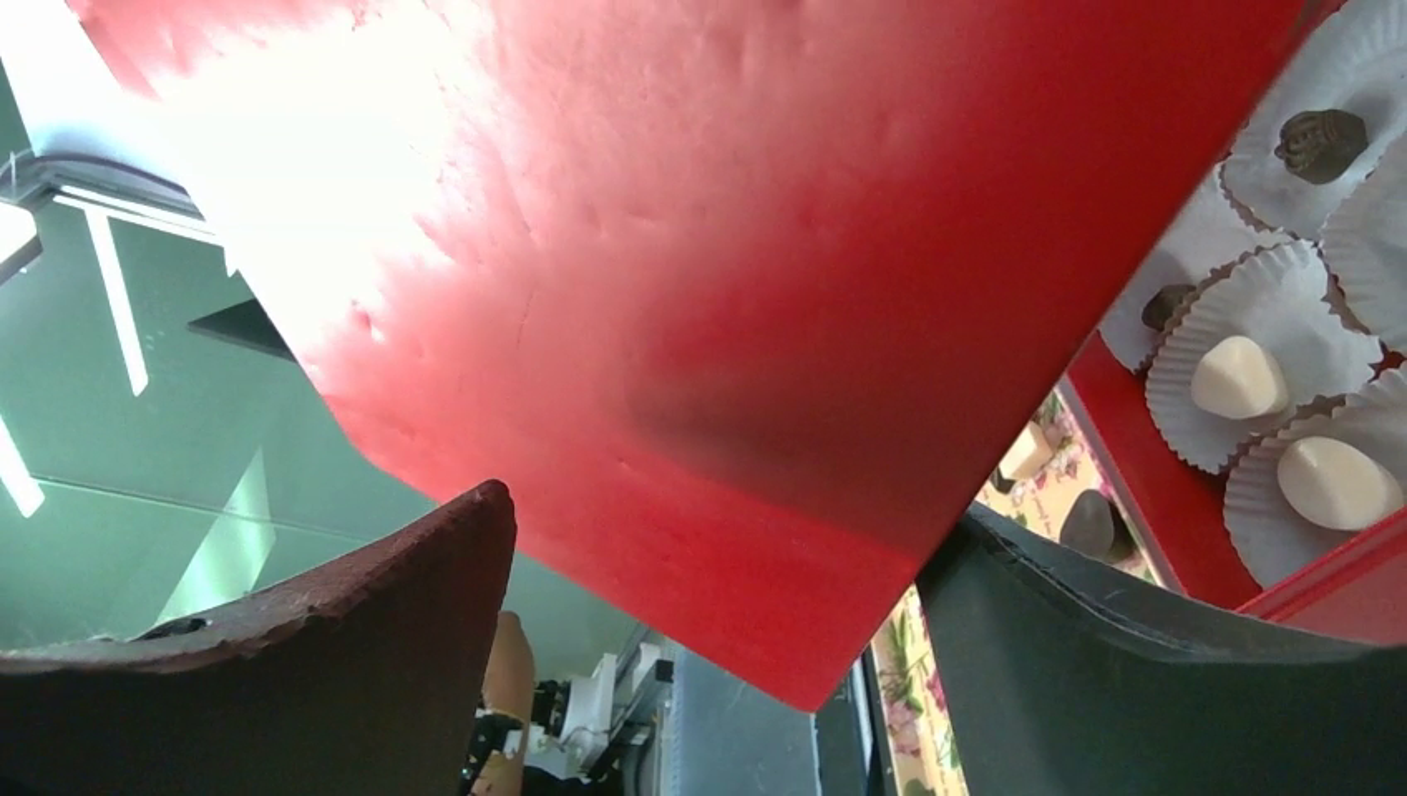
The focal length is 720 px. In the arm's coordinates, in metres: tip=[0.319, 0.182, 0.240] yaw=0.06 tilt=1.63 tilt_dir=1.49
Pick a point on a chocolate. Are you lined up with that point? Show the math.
Chocolate: pixel (1321, 148)
Going straight down, the gripper lands at: (705, 484)
Offset right in the picture ~ 0.089 m
Offset up in the picture ~ 0.168 m
Picture right, in the arm's axes = (cos(yaw), sin(yaw)) = (cos(0.06), sin(0.06)) = (0.998, 0.060)
Picture up, in the arm's axes = (-sin(yaw), cos(yaw)) = (-0.060, 0.998)
Move = offset right * picture right + offset up * picture up = 0.089 * (0.998, 0.060) + 0.168 * (-0.060, 0.998) = (0.079, 0.173) m
Goal = tip + move = (0.319, 0.182) + (0.079, 0.173) = (0.398, 0.355) m
Distance to move = sqrt(0.079**2 + 0.173**2) = 0.190 m
Lined up (within 0.02 m)? 0.190 >= 0.02, so no
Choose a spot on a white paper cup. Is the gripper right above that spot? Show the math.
White paper cup: pixel (1268, 305)
Going straight down, the gripper lands at: (705, 484)
Offset right in the picture ~ 0.040 m
Offset up in the picture ~ 0.128 m
Picture right, in the arm's axes = (cos(yaw), sin(yaw)) = (cos(0.06), sin(0.06)) = (0.998, 0.060)
Picture up, in the arm's axes = (-sin(yaw), cos(yaw)) = (-0.060, 0.998)
Move = offset right * picture right + offset up * picture up = 0.040 * (0.998, 0.060) + 0.128 * (-0.060, 0.998) = (0.032, 0.130) m
Goal = tip + move = (0.319, 0.182) + (0.032, 0.130) = (0.351, 0.312) m
Distance to move = sqrt(0.032**2 + 0.130**2) = 0.134 m
Lined up (within 0.02 m)? 0.134 >= 0.02, so no
